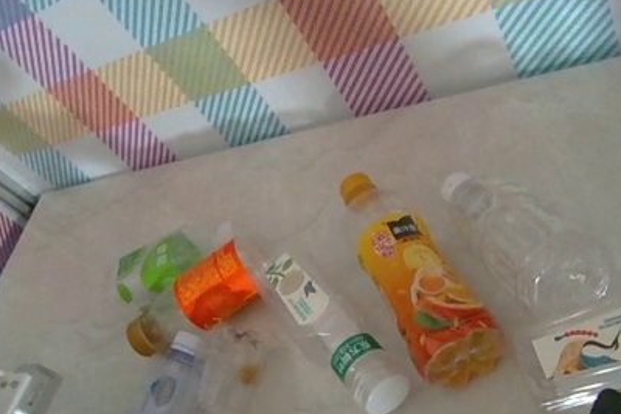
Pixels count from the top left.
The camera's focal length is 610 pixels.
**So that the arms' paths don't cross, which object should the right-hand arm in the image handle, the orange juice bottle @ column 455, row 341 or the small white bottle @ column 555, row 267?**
the small white bottle

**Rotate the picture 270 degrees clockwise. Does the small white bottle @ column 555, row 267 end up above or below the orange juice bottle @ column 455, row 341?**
above

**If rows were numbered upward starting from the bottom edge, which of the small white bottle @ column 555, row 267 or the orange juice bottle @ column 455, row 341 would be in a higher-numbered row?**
the small white bottle

